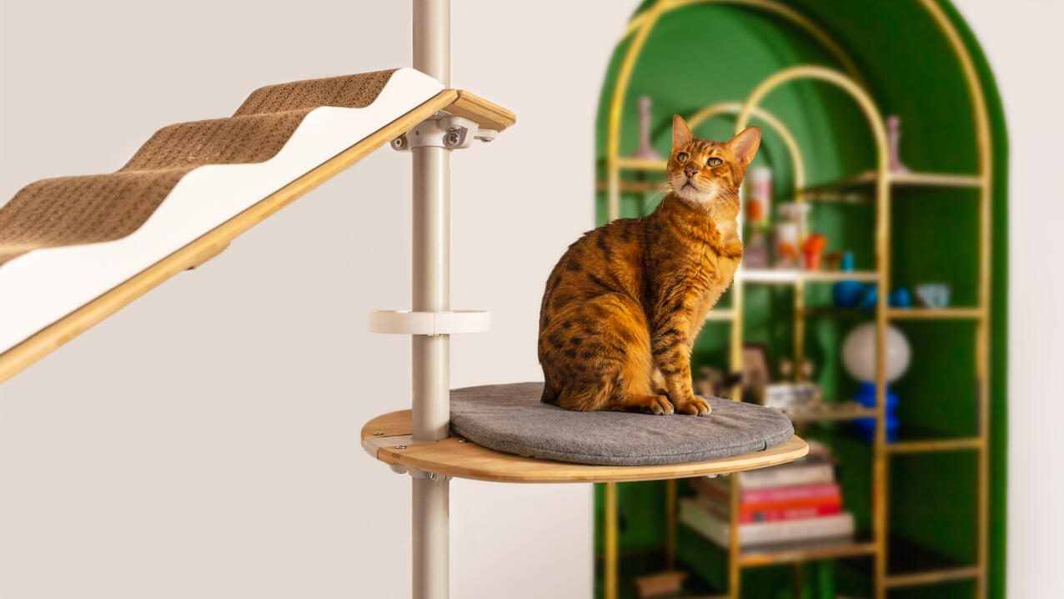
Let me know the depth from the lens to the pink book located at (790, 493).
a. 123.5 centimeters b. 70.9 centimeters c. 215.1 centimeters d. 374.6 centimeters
c. 215.1 centimeters
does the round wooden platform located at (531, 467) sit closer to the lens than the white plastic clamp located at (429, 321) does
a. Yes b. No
a. Yes
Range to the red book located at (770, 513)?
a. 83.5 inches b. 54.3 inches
a. 83.5 inches
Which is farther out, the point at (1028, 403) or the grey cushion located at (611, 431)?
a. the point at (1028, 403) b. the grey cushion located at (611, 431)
a. the point at (1028, 403)
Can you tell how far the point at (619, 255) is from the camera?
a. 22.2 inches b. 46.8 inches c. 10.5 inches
b. 46.8 inches
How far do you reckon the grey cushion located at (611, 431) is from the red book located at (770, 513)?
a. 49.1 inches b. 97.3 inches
a. 49.1 inches
